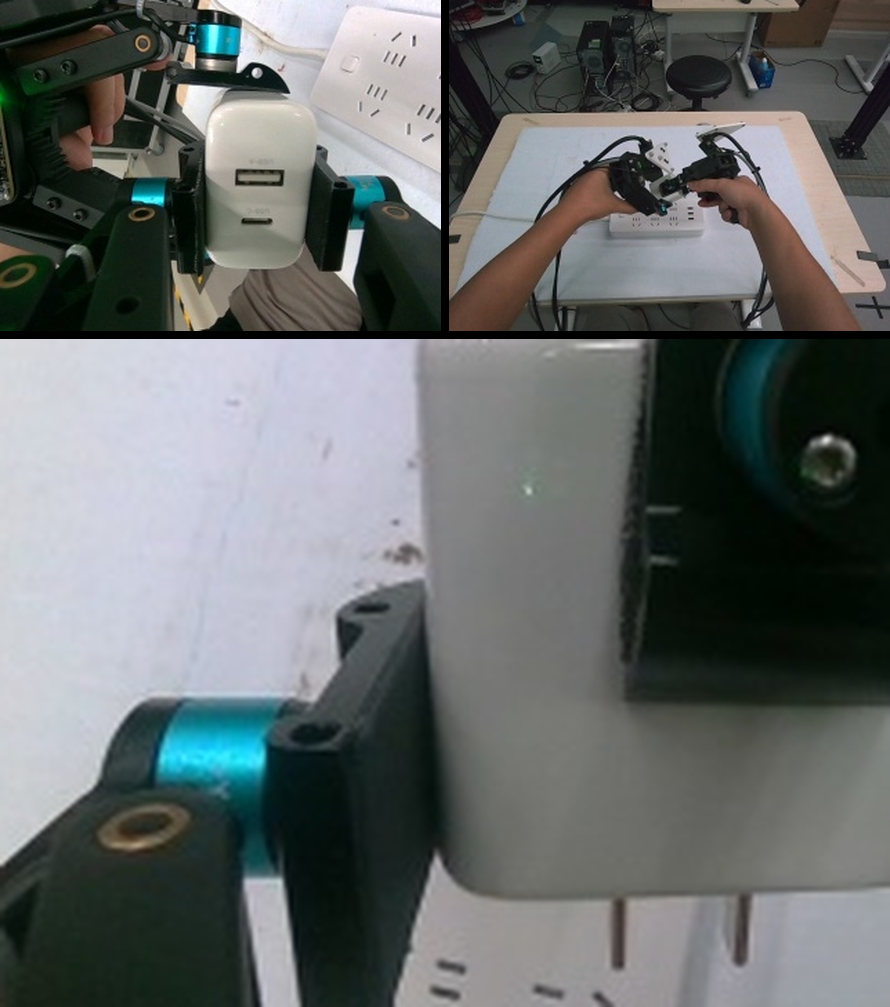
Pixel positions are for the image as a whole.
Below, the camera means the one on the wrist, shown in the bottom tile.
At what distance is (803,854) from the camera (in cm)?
8.9

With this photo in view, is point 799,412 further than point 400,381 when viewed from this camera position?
No

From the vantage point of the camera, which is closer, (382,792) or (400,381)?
(382,792)

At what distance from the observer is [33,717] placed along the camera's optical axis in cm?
32.6

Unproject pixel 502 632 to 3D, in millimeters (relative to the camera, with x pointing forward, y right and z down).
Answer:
(89, 6, -4)

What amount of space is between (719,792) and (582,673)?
0.017 meters

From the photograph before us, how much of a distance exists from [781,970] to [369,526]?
0.178 metres

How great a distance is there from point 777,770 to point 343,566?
232mm

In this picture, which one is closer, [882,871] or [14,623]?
[882,871]

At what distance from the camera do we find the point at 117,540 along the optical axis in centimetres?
33.2

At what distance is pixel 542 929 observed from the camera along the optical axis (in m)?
0.239

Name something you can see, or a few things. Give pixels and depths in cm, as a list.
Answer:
- small white charger (542,647): 8.9 cm

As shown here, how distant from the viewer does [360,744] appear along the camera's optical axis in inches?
3.06

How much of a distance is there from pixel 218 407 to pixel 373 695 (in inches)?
10.75

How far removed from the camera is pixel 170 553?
0.326m

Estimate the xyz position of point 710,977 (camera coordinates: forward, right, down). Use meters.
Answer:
(0.252, 0.071, 0.082)

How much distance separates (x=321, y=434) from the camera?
0.320m

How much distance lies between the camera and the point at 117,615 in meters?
0.326
